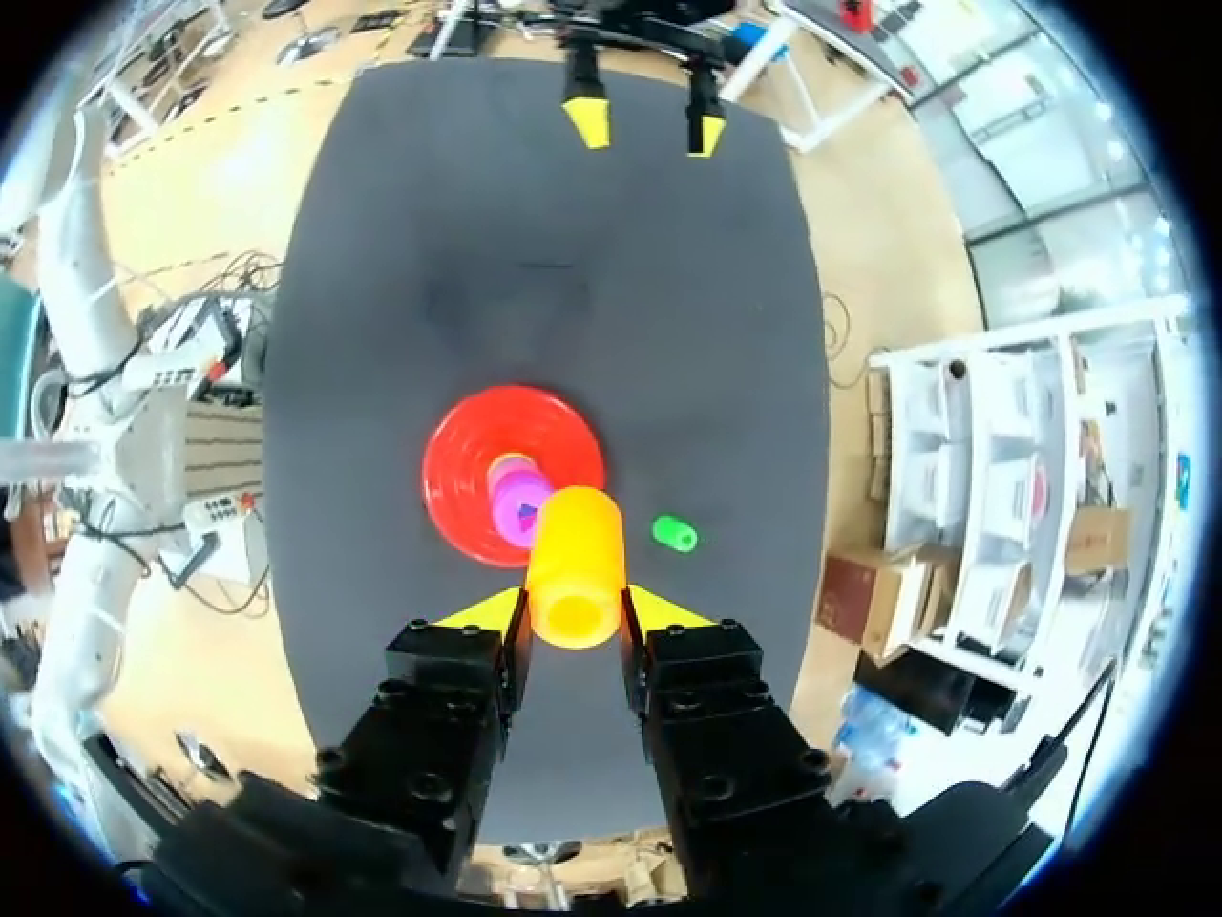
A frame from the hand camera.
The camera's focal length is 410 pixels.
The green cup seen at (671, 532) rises 42 millimetres from the table.
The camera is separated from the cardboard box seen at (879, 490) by 1388 millimetres.
